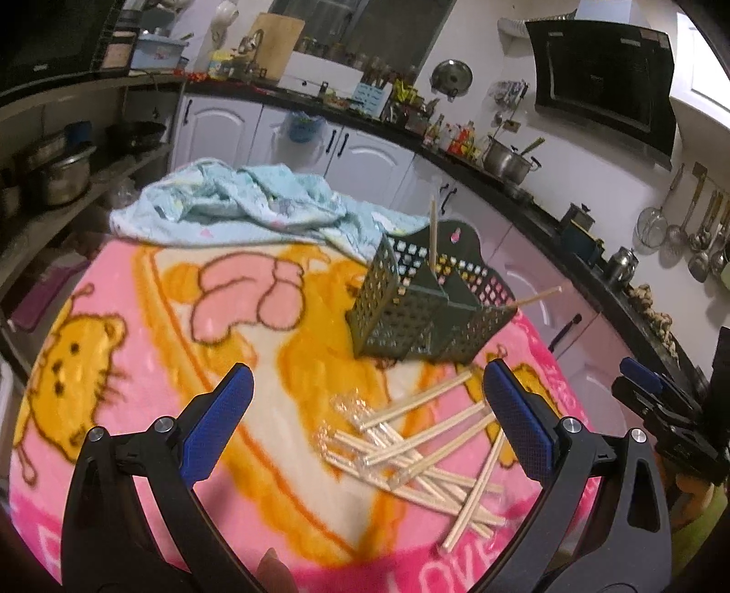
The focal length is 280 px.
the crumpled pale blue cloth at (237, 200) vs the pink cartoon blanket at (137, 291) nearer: the pink cartoon blanket
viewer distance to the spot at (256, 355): 26 centimetres
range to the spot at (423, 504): 19 centimetres
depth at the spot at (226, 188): 40 centimetres
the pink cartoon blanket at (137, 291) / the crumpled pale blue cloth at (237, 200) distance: 22 centimetres
